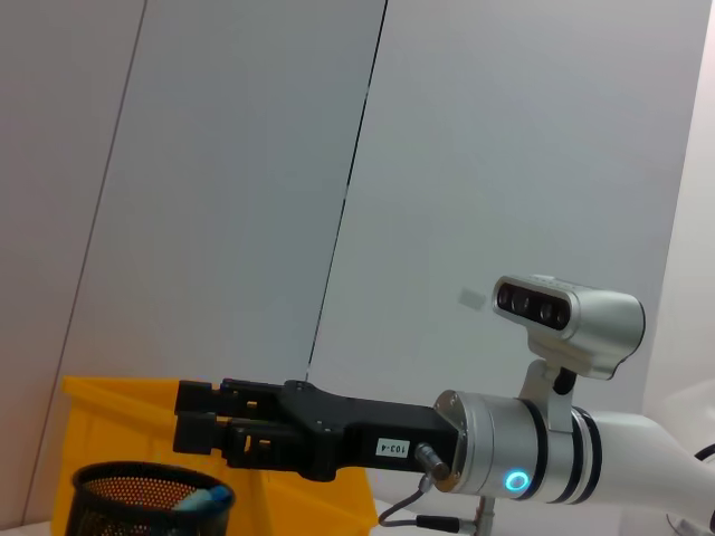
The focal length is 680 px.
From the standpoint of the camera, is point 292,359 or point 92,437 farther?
point 292,359

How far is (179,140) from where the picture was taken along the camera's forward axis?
2.038ft

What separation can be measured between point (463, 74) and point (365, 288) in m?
0.304

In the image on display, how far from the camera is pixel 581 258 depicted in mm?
797

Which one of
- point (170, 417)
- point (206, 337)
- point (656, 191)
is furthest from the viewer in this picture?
point (656, 191)

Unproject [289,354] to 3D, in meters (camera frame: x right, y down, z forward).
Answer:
(-0.075, 0.105, 0.855)

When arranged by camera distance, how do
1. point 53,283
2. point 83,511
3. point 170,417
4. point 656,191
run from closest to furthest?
point 83,511, point 170,417, point 53,283, point 656,191

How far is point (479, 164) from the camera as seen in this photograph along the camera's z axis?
2.810 ft

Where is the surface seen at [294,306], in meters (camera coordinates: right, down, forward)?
(-0.069, 0.044, 0.844)

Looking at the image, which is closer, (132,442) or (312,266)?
(132,442)

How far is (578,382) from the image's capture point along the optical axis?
781 millimetres

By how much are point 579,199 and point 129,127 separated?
515mm

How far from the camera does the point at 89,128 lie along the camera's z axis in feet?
1.748

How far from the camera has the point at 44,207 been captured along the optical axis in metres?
0.508

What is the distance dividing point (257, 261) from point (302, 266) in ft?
0.316

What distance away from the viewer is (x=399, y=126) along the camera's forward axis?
0.902 meters

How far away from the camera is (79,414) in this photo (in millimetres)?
508

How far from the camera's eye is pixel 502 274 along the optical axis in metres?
0.827

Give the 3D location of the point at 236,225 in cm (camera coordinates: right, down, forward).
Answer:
(-11.9, -4.8, 71.4)

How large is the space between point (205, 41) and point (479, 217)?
15.47 inches

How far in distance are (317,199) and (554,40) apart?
13.85 inches

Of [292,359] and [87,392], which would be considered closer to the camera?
[87,392]

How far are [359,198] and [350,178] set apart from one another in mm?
31
